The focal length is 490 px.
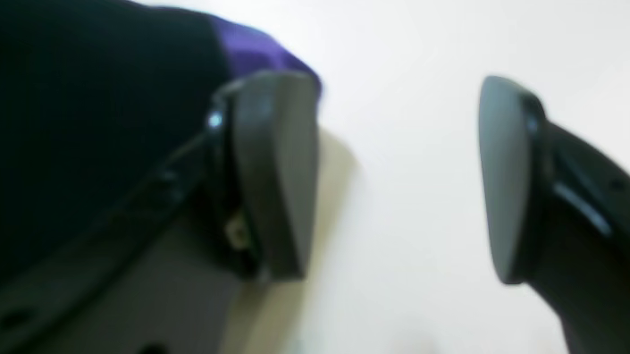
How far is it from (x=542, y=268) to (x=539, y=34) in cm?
16.6

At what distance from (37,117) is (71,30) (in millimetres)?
39

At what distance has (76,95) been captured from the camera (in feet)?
0.736

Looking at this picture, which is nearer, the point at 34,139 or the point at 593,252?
the point at 593,252

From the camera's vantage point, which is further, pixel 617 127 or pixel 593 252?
pixel 617 127

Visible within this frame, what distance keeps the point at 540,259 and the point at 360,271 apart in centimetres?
11.5

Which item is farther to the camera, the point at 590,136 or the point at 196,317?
the point at 590,136

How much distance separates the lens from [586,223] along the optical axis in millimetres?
70

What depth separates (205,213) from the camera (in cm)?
8.9

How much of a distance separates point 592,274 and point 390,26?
6.81 inches

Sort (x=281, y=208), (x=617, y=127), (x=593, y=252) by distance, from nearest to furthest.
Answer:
1. (x=593, y=252)
2. (x=281, y=208)
3. (x=617, y=127)

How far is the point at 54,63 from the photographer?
0.226 meters

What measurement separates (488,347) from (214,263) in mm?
134

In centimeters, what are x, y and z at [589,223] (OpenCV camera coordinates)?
(4.2, 0.7, 6.9)

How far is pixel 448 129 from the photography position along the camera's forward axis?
206mm

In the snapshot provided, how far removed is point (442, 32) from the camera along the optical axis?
0.218 meters

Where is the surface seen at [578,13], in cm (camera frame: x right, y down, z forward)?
(12.6, -7.8, 21.3)

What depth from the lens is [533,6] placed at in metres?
0.217

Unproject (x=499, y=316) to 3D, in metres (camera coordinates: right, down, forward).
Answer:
(0.073, 0.055, 0.186)

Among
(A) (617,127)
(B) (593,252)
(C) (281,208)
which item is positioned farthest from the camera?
(A) (617,127)

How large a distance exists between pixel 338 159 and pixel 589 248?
14.3cm

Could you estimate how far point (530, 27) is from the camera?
214 millimetres

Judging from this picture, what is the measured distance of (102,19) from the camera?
22.6 centimetres
